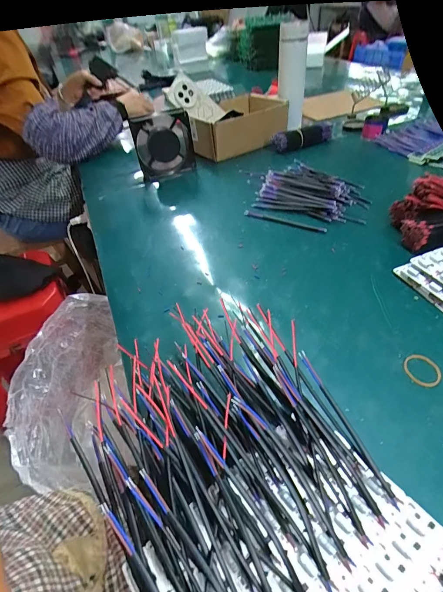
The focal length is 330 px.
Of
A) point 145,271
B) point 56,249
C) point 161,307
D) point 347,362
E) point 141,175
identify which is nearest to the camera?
point 347,362

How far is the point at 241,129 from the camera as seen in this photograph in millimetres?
789

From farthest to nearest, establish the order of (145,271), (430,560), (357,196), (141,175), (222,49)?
(222,49) > (141,175) > (357,196) > (145,271) > (430,560)

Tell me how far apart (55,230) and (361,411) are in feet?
3.279

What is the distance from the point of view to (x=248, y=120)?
787 mm

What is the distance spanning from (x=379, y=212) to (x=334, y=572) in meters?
0.520

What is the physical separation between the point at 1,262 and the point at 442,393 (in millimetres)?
983

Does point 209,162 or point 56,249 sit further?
point 56,249

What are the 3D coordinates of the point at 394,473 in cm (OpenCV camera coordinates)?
(14.3, 14.7, 27.7)

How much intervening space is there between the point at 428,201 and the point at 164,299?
1.287ft

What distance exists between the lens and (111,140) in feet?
3.119

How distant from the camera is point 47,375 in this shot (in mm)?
624

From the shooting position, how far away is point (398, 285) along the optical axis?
44.1 centimetres

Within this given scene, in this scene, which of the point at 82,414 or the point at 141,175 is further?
the point at 141,175

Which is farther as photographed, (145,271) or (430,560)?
(145,271)

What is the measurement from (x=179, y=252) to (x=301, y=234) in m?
0.200

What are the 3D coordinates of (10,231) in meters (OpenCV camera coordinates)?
(-0.674, -0.205, 1.068)

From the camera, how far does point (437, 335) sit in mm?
376

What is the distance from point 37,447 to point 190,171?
62.8cm

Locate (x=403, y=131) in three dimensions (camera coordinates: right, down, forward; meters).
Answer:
(0.421, -0.380, 0.775)

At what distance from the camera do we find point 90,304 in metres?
0.633

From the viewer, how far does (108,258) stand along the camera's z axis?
54.6cm

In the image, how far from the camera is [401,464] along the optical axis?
28.2cm
